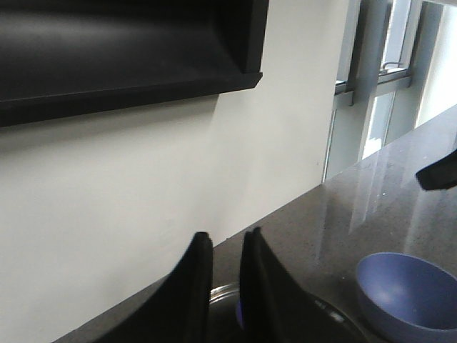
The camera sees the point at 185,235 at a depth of 22 inches.
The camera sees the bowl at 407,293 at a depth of 21 inches.
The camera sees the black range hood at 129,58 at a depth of 14 inches.
